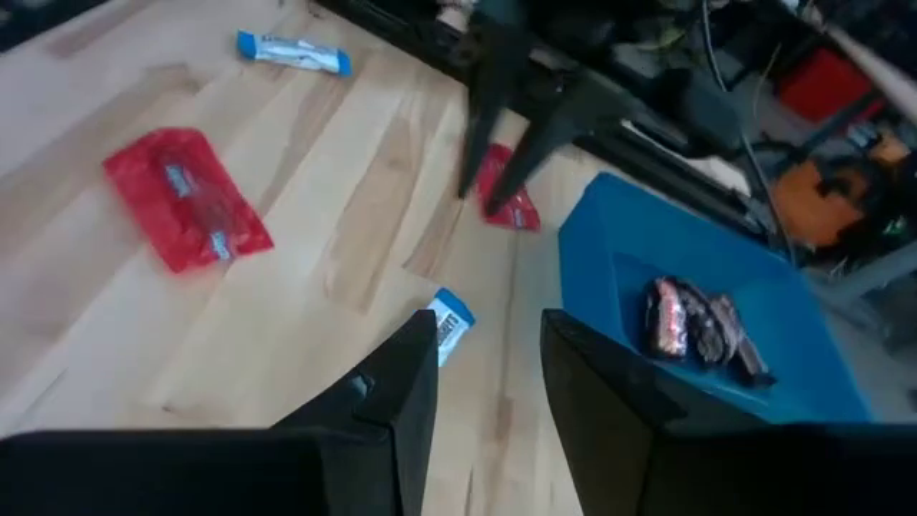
**Estimate the red packet near (202, 227)'s real width, not how big it looks in the image. In cm, please.**
Approx. 6.3 cm

